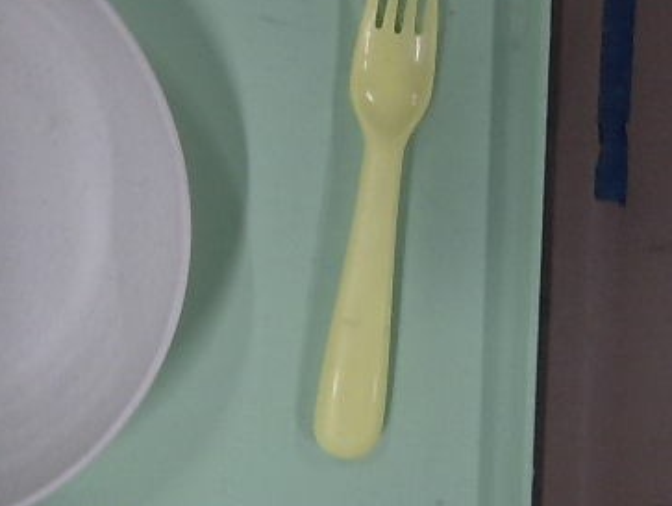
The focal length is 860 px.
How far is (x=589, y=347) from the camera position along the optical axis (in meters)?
0.281

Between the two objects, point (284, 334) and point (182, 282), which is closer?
point (182, 282)

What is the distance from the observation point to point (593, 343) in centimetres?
28.1

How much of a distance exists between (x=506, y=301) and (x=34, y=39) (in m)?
0.167

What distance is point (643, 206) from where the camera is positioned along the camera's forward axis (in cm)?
27.5

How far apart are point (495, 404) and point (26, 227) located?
0.159 m

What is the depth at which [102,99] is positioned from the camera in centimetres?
25.9

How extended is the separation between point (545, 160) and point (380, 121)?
0.176ft

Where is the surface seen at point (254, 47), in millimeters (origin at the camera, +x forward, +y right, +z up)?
(262, -25, 63)

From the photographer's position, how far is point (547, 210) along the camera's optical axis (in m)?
0.274

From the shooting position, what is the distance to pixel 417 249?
0.898 ft

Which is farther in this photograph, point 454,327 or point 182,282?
point 454,327

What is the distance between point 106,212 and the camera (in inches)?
10.47

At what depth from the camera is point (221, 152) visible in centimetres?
26.6

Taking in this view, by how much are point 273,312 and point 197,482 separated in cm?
6.2

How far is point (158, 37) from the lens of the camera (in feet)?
0.853

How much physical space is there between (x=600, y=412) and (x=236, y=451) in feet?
0.393

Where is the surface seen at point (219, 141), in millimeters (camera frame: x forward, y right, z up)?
(265, -36, 35)

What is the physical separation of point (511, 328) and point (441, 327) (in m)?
0.022

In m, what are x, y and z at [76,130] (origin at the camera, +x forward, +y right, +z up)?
(0.261, -0.080, 0.038)

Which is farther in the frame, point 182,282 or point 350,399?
point 350,399
